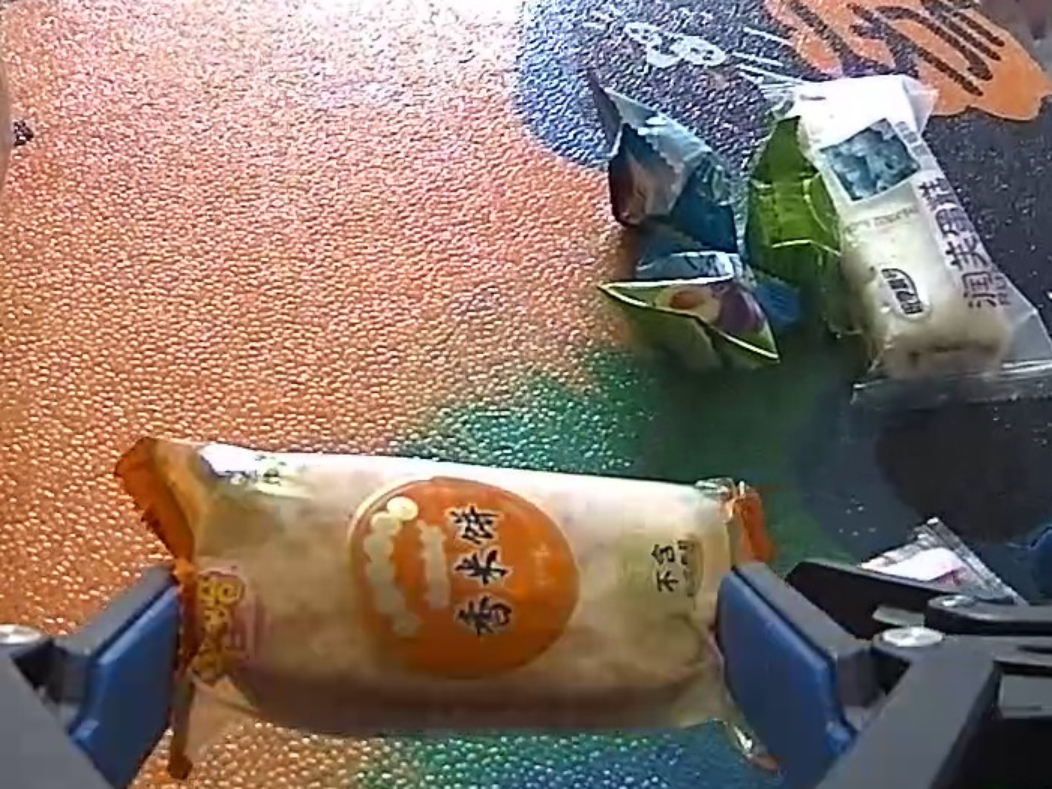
What's the distance to the orange round label at 464,570 from the camera position (m)?
~0.137 metres.
width of the orange round label at 464,570 (m)?
~0.028 metres.
